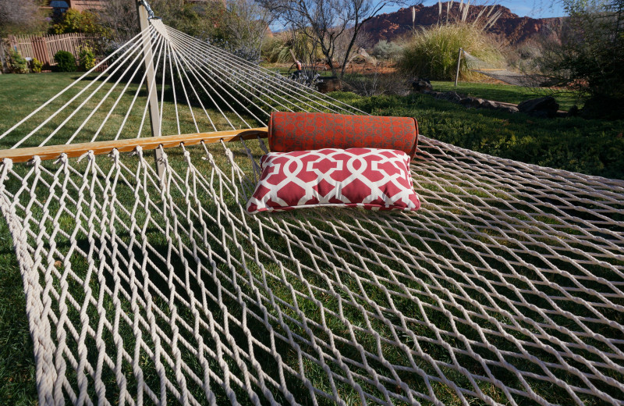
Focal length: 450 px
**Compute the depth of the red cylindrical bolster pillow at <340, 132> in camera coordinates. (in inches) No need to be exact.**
roughly 57 inches

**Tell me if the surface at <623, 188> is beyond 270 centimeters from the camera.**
no

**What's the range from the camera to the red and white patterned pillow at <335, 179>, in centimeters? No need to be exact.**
roughly 132 centimeters

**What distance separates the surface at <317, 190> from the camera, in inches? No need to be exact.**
roughly 52 inches

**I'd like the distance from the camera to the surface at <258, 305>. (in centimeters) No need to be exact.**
roughly 113 centimeters

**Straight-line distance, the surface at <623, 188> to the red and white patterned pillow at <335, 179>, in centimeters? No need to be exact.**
roughly 83 centimeters

